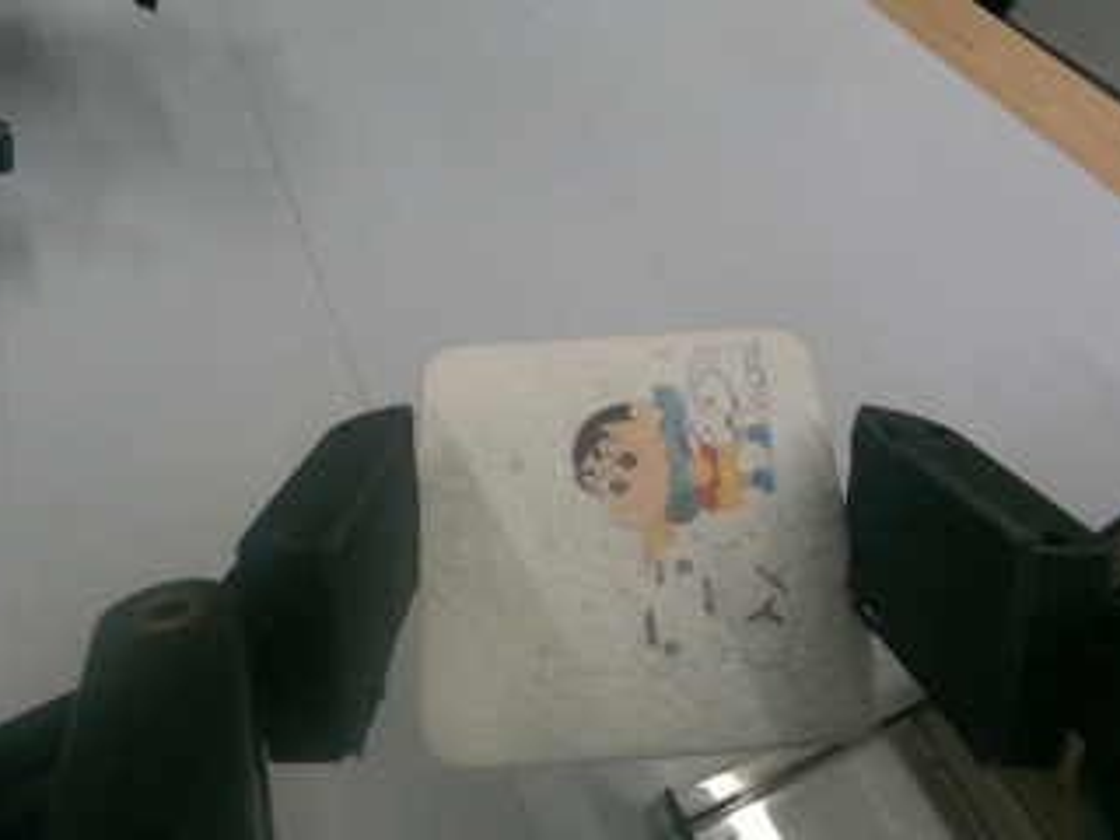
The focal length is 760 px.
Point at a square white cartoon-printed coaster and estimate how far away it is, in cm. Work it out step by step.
Location: (642, 631)
Endpoints: (421, 561), (843, 533)
Apparent size = √((843 - 421)² + (561 - 533)²) = 423 px
Physical size ≈ 4.9 cm
Distance from the camera = focal length × physical size / apparent size = 760 × 4.9 / 423 = 8.8 cm
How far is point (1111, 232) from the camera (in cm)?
28.6
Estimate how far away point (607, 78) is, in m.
0.321
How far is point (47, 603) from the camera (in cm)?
17.8
